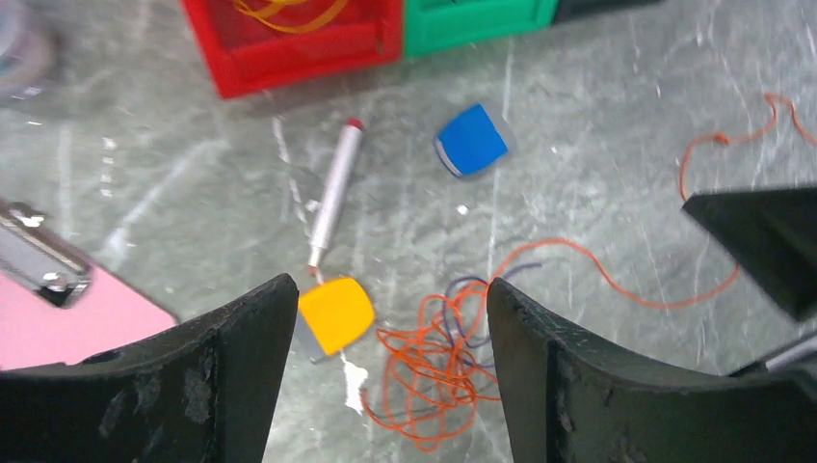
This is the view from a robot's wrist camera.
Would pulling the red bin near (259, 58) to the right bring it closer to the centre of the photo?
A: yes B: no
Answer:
A
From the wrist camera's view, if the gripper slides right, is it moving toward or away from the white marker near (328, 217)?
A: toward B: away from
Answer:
B
